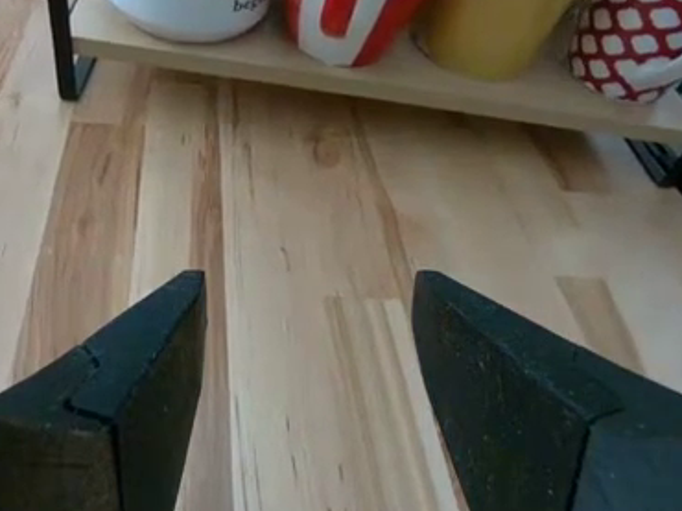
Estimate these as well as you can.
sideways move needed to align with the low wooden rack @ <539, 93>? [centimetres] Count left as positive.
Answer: -16.3
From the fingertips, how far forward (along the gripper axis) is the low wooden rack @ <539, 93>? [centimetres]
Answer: 28.0
